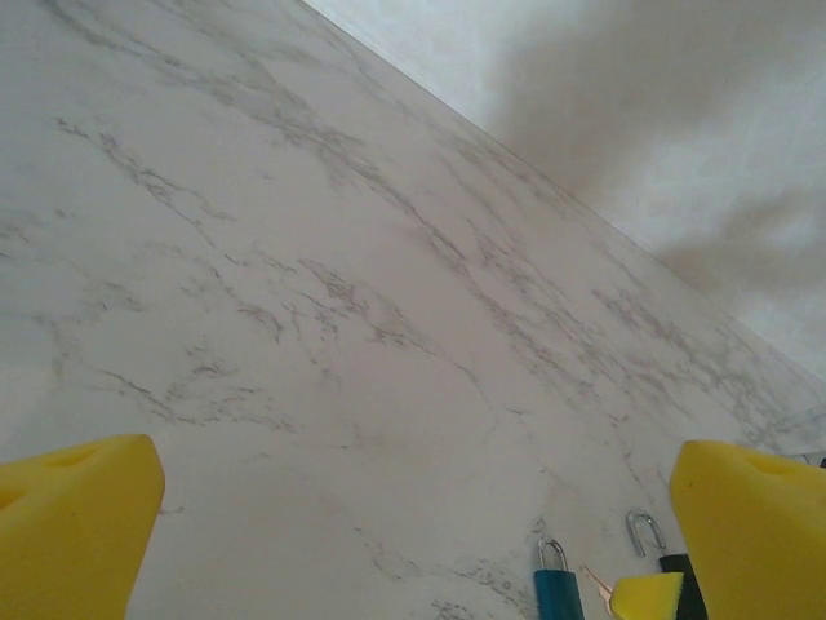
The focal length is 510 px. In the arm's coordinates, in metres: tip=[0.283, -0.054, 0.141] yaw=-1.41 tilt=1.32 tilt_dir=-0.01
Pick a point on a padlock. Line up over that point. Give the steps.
Padlock: at (558, 592)
Spot straight below the gripper: (206, 602)
Gap right in the picture ≈ 0.166 m
Gap up in the picture ≈ 0.026 m
Picture right, in the arm's axes = (cos(yaw), sin(yaw)) = (cos(-1.41), sin(-1.41)) = (0.160, -0.987)
Picture up, in the arm's axes = (-sin(yaw), cos(yaw)) = (0.987, 0.160)
Move = gap right × picture right + gap up × picture up = 0.166 × (0.160, -0.987) + 0.026 × (0.987, 0.160) = (0.052, -0.160) m
Target = tip + move = (0.283, -0.054) + (0.052, -0.160) = (0.335, -0.214) m
Length of the move = √(0.052² + (-0.160)²) = 0.168 m
Lined up already (within 0.02 m)? 0.168 ≥ 0.02, so no
